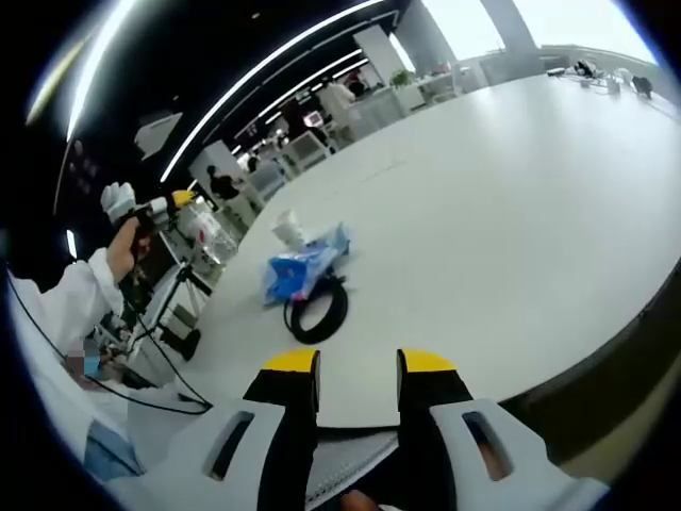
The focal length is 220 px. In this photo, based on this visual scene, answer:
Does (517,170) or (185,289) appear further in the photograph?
(185,289)

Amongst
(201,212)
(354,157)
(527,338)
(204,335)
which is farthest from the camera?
(354,157)

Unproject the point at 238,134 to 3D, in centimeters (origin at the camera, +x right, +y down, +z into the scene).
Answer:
(-193.3, -194.5, 311.9)

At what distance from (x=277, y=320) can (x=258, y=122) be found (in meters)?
3.753

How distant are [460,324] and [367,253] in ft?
0.646

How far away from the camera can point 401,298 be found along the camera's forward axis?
26.1 centimetres

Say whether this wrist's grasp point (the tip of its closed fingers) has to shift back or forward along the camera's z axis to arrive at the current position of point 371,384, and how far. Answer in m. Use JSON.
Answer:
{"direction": "forward", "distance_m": 0.071}

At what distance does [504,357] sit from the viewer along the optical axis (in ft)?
0.479

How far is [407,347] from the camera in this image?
211 mm

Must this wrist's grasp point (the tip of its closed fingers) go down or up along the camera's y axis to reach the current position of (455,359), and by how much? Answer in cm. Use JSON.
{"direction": "down", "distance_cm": 4.6}

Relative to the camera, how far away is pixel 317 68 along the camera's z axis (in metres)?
4.428

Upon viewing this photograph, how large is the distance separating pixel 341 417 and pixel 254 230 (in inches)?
33.72

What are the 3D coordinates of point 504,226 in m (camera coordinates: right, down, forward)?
(0.196, -0.030, 0.242)

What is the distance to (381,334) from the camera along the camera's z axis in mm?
240

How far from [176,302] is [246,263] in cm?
167.9

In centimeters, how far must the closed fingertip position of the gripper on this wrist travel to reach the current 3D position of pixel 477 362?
11.3

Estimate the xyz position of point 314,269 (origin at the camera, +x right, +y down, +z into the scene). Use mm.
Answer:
(-56, 30, 328)

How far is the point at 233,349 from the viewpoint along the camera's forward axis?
0.368 m

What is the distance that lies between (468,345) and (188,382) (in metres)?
0.586

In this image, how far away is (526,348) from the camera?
13.8 cm

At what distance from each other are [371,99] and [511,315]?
1.786m

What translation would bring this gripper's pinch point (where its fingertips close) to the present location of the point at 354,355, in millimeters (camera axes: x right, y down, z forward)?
(-9, 65, 109)

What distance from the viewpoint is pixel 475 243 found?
0.254 metres

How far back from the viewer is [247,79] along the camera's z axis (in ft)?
10.262

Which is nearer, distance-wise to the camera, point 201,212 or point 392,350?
point 392,350

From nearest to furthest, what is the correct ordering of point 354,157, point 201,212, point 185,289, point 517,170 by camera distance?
point 517,170 < point 201,212 < point 354,157 < point 185,289
